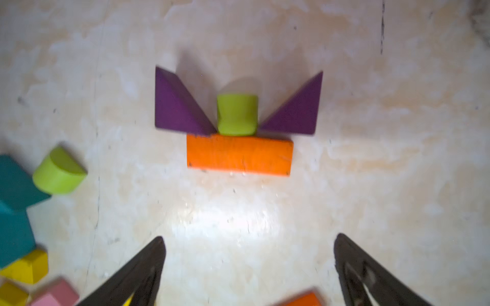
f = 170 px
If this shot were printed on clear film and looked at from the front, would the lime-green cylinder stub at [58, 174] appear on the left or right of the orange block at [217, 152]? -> left
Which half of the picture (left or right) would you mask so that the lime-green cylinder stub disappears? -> left
